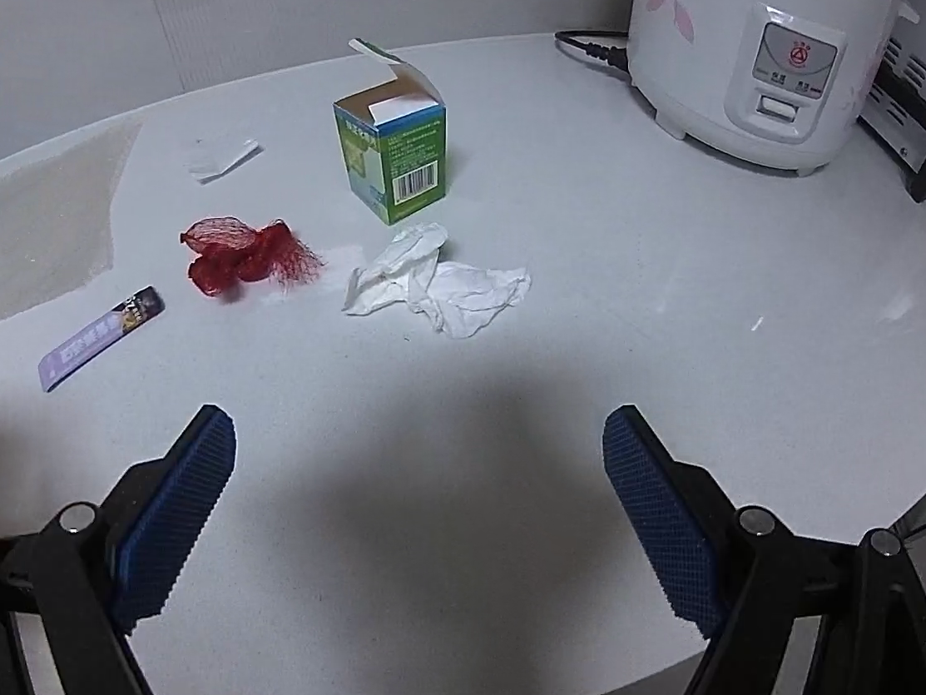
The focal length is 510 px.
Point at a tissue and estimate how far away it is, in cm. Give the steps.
Pixel: (459, 296)
Endpoints: (370, 264), (522, 298)
Size in pixels = √((522 − 370)² + (298 − 264)²) = 156 px
Physical size ≈ 8.8 cm
Depth = focal length × physical size ÷ size in pixels = 510 × 8.8 ÷ 156 = 28.8 cm
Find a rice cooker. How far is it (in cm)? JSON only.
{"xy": [769, 0], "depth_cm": 24.0}
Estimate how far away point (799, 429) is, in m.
0.222
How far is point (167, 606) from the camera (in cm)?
18.7
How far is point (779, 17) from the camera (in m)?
0.242
